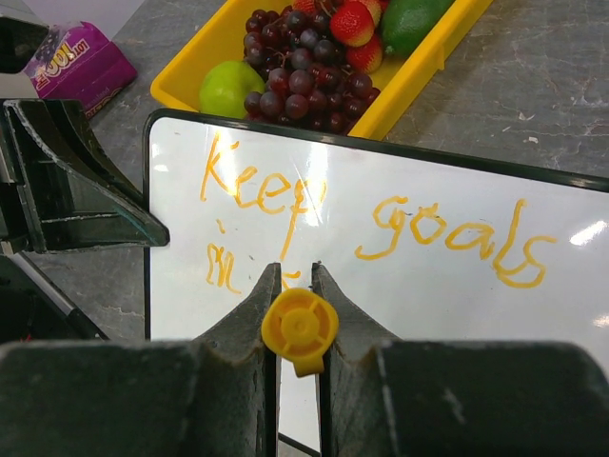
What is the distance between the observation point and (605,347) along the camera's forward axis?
0.529ft

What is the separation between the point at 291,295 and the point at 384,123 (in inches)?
11.25

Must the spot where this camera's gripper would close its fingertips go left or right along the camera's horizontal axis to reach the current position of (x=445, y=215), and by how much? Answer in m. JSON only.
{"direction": "right", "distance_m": 0.071}

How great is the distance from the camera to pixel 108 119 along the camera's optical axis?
0.501 m

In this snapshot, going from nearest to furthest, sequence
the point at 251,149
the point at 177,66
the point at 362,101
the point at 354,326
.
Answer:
the point at 354,326 → the point at 251,149 → the point at 362,101 → the point at 177,66

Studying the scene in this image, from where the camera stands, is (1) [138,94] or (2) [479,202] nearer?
(2) [479,202]

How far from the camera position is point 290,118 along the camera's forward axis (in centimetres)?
33.4

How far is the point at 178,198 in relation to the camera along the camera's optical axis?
248mm

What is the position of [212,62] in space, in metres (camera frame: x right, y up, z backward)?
(-0.103, 0.190, -0.423)

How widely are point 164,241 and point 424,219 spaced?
0.572ft

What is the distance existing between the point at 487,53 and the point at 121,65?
443 mm

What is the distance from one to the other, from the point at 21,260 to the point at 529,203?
20.56 inches

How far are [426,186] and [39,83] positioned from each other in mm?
491

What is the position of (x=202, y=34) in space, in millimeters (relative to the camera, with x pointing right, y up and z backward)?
(-110, 213, -405)

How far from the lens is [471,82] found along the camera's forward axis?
353 mm

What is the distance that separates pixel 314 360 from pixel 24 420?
5.6cm

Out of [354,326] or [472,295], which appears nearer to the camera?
[354,326]

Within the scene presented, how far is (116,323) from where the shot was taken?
1.219 ft

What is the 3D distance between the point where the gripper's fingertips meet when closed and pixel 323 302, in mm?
67

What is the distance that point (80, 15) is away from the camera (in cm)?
59.0

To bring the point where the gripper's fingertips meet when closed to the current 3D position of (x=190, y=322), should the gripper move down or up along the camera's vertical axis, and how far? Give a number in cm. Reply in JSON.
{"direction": "down", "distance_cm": 4.9}

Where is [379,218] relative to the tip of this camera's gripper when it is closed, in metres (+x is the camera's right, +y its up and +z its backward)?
(0.042, 0.024, -0.044)

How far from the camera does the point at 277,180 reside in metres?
0.214

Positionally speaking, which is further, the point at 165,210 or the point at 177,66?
the point at 177,66

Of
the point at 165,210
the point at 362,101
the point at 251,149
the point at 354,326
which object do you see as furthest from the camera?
the point at 362,101

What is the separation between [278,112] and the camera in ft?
1.065

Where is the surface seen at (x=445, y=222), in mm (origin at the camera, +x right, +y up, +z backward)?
(69, 3, -180)
